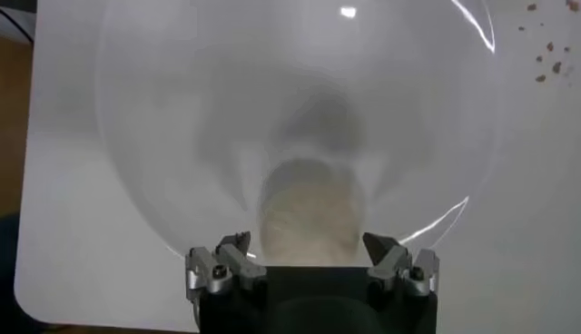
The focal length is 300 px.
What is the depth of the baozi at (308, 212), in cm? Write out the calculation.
Actual size ~ 9.1 cm
Opposite edges: (259, 212), (361, 212)
Apparent size = 361 - 259 = 102 px
Distance from the camera = focal length * actual size / apparent size = 300 * 9.1 / 102 = 26.8 cm
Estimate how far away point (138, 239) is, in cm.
24.9
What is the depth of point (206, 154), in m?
0.247
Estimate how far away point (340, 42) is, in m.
0.249
